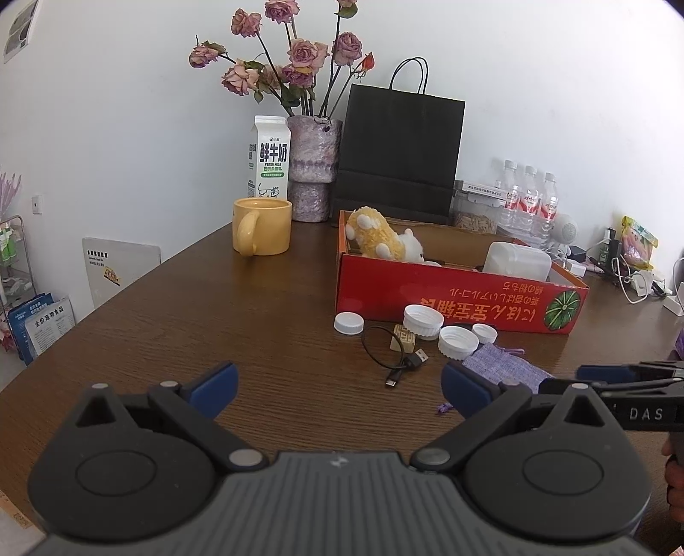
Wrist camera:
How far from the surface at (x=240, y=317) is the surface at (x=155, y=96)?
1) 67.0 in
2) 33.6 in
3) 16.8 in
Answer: 2
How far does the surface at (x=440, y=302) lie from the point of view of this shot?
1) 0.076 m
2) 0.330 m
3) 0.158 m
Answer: 2
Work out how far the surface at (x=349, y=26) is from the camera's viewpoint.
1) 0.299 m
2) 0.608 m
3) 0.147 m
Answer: 2
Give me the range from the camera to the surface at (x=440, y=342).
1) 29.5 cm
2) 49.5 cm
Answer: 1
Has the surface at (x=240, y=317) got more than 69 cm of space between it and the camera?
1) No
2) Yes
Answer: 1
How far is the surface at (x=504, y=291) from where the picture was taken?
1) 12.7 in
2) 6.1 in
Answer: 1
